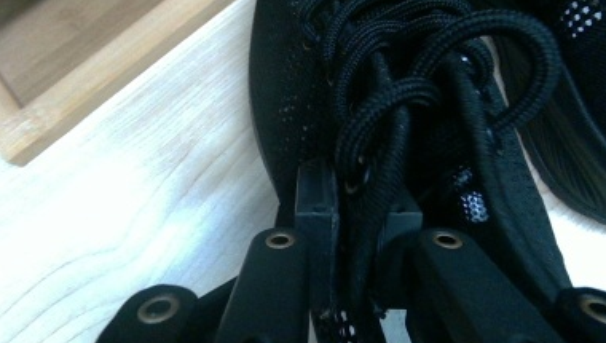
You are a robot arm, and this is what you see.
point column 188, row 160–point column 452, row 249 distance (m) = 0.14
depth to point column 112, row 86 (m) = 0.19
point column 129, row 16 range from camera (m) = 0.20
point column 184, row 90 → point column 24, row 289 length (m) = 0.13
